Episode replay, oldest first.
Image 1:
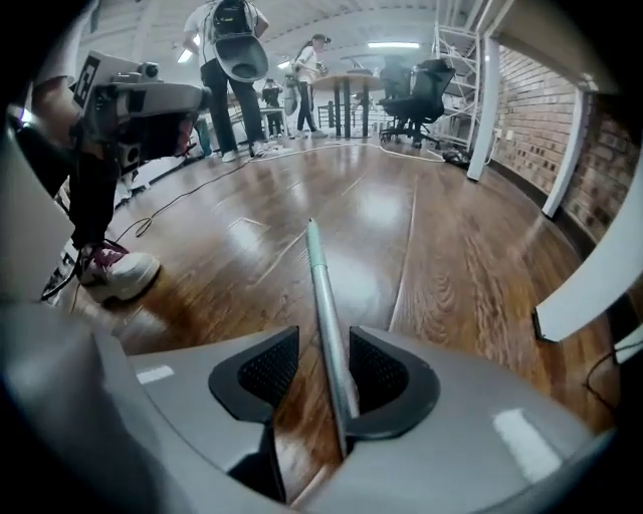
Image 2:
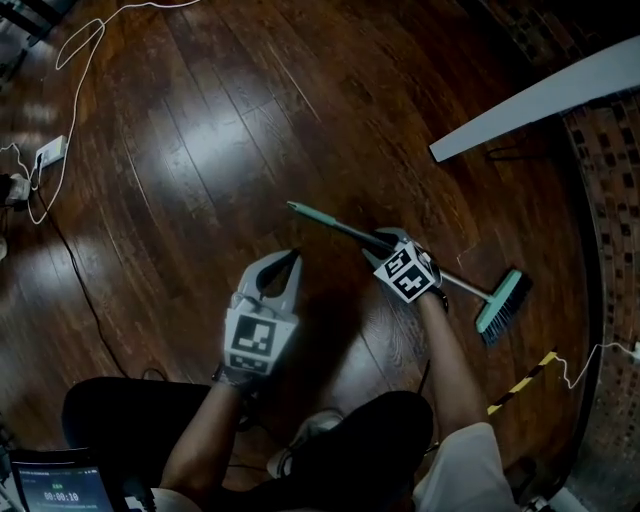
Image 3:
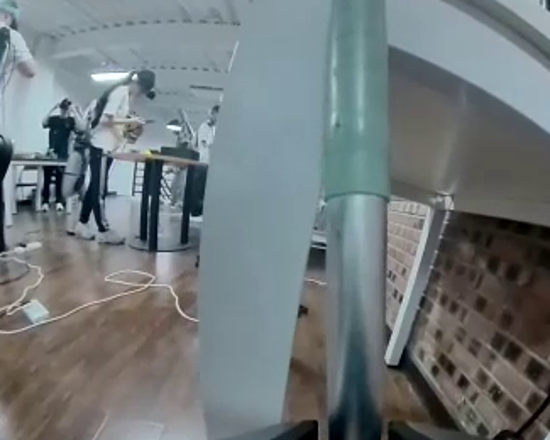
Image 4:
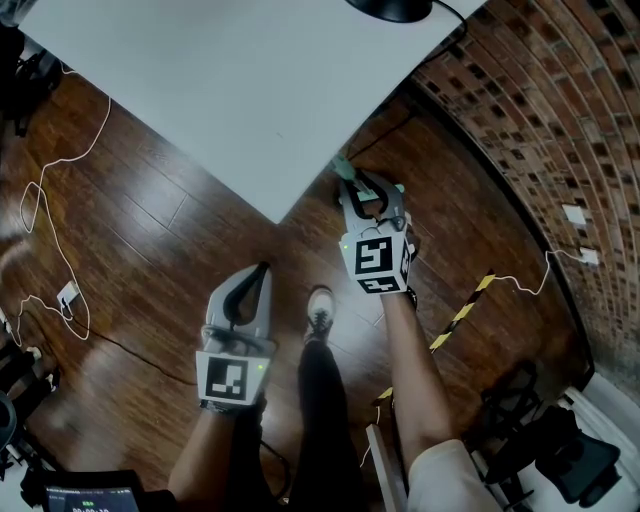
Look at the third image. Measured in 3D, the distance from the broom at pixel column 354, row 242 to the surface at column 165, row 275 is 69.6 inches.
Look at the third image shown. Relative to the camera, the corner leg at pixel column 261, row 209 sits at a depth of 4.5 inches.
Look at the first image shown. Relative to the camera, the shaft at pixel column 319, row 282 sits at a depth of 6.9 inches.
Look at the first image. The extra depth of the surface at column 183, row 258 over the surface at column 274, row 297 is 2.5 inches.
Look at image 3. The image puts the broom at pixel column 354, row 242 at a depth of 3.3 inches.
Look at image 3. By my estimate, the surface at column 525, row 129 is 4.5 inches from the camera.
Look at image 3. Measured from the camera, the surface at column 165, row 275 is 65.2 inches away.
